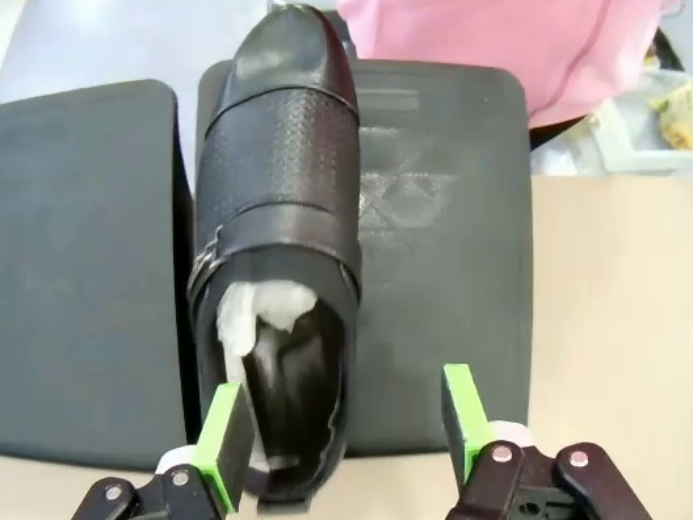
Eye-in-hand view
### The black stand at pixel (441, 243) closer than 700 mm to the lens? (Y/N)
Y

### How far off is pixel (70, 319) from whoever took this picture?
269 mm

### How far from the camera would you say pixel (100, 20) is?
1434 mm

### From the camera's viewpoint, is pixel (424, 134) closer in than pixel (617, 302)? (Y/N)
Y

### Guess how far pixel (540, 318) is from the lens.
380 mm

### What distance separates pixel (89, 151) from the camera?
271 mm

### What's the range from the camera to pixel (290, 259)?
172 mm

